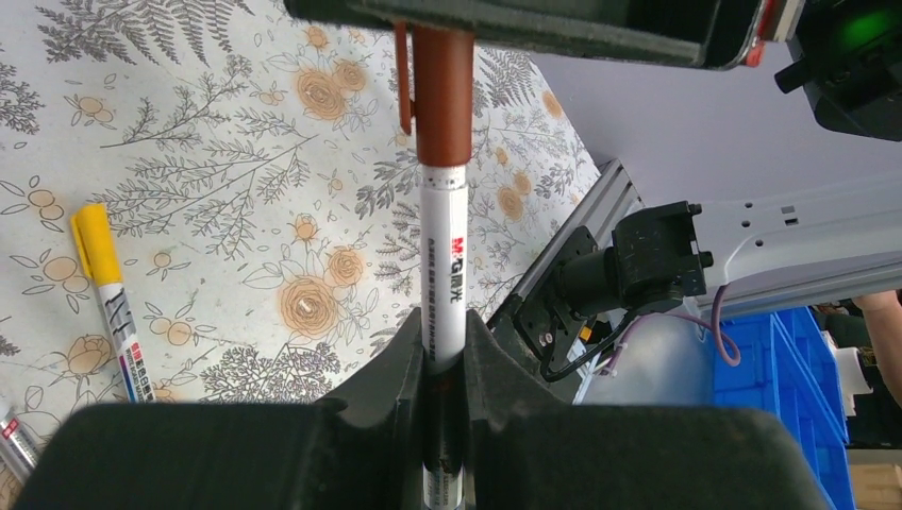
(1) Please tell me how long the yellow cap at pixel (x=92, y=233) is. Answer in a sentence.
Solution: It measures roughly 4.0 centimetres.
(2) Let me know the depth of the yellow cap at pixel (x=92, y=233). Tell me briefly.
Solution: Approximately 22.3 centimetres.
